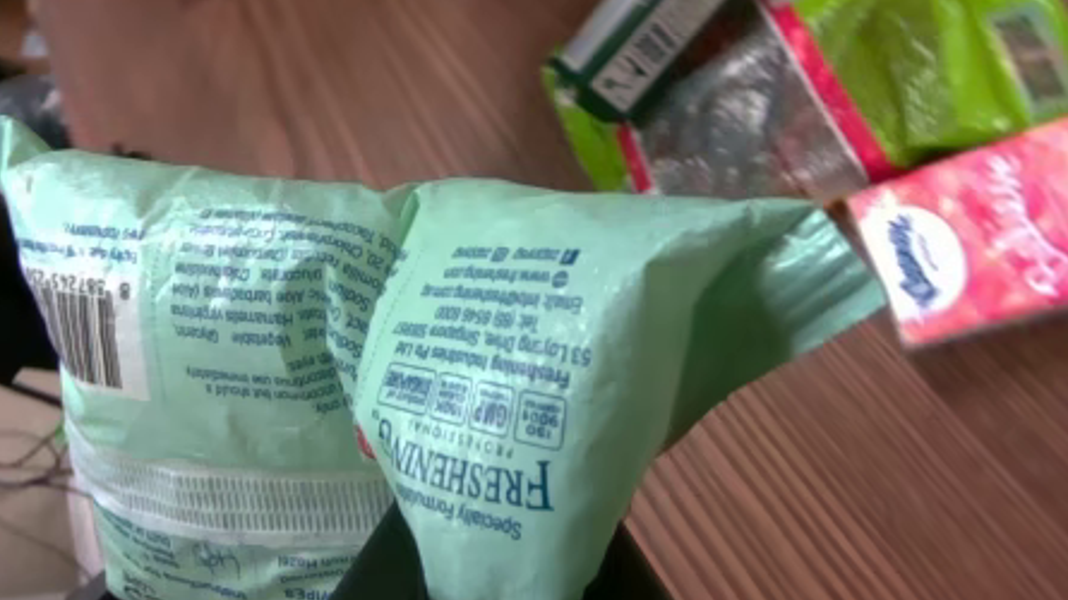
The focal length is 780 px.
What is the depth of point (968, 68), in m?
0.255
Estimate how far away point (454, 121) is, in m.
0.397
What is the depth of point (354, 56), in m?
0.451
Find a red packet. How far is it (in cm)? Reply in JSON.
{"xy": [1009, 234], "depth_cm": 23.1}
